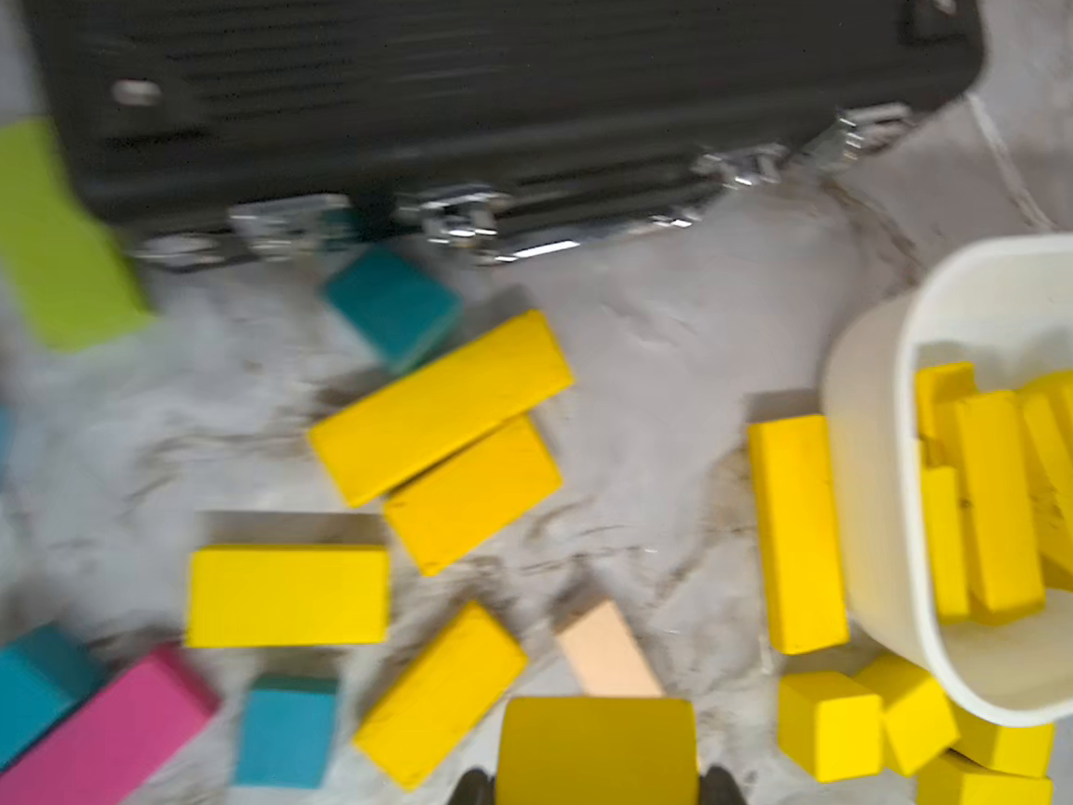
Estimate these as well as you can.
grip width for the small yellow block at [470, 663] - 3.1 cm
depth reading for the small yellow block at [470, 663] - 22.2 cm
